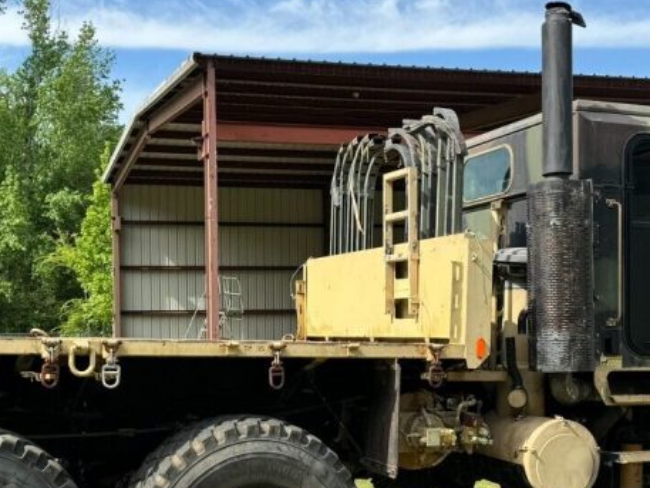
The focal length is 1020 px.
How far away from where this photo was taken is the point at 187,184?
23287 mm

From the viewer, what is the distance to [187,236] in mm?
23379

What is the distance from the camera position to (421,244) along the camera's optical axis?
555 cm

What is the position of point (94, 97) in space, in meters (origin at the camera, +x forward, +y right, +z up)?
(41.09, -9.23, 5.83)

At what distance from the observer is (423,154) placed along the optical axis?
19.2 ft

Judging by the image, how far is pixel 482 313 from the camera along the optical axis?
5244 millimetres

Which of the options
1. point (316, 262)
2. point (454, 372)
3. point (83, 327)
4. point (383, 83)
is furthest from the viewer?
point (83, 327)

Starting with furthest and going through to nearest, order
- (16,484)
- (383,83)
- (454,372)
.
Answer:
(383,83)
(454,372)
(16,484)

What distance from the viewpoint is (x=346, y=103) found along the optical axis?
1723cm

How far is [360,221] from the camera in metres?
6.46

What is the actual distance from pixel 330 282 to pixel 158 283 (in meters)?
17.2

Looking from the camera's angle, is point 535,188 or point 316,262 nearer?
point 535,188

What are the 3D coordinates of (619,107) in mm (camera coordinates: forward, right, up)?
(5857, 1622, 746)

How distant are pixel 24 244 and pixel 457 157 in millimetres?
32320

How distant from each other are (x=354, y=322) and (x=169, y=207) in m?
17.6

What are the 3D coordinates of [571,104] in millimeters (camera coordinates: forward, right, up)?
(5484, 1271, 715)

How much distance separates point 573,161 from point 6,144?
3588cm

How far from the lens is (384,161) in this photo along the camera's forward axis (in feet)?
21.7

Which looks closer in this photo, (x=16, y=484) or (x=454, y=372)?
(x=16, y=484)

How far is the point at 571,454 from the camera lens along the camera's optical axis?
5.42 meters

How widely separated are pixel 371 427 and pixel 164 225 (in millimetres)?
18207

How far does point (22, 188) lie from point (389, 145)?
33562 mm

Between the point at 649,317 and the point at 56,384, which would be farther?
the point at 649,317
